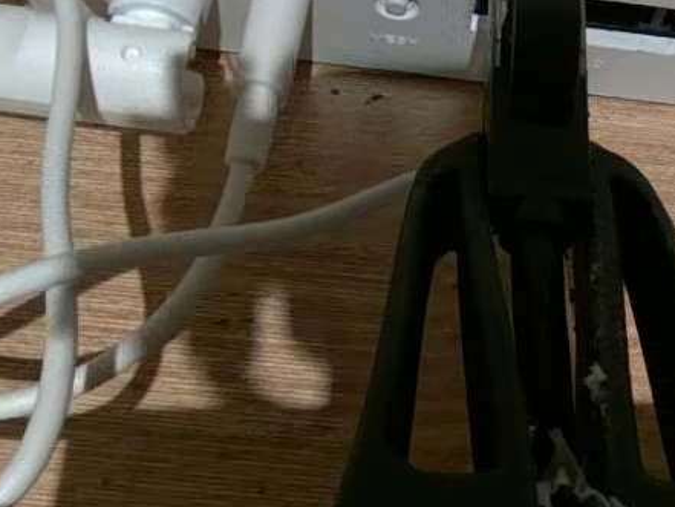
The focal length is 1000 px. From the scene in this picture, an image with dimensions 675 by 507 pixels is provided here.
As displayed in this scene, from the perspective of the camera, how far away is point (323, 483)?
136 mm

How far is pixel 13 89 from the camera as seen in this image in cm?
13.4

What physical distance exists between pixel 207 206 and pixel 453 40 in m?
0.044

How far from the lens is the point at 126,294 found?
0.147 meters

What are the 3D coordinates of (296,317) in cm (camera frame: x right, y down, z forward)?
(-0.5, 0.9, 14.4)

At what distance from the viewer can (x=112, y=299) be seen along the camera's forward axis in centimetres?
14.7

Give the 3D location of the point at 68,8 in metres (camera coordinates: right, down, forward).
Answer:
(-0.034, -0.031, 0.129)

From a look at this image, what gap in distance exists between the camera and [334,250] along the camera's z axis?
14.8cm

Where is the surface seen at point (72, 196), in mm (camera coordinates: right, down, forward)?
(-39, -9, 153)

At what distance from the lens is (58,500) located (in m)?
0.137

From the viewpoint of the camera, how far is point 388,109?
156 mm

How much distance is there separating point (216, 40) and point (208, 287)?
0.039m

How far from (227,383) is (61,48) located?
5.0cm

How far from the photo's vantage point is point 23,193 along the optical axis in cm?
15.2

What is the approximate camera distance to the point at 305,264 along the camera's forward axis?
0.482ft
